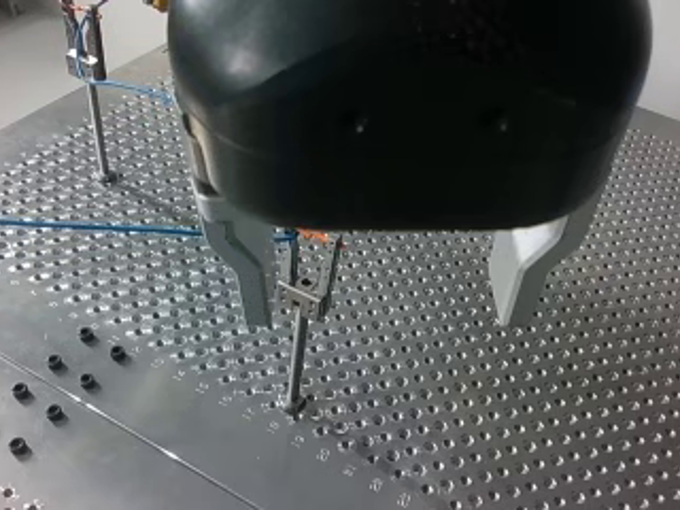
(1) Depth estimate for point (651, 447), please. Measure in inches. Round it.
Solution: 19 inches.
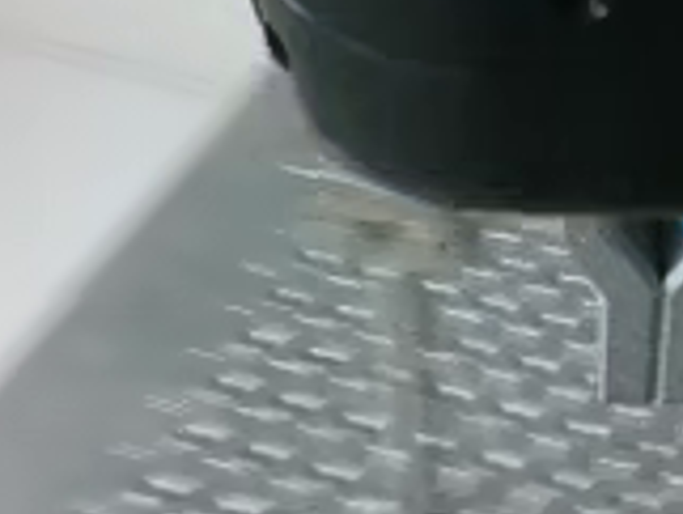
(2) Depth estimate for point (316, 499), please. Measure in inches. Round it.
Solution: 14 inches.
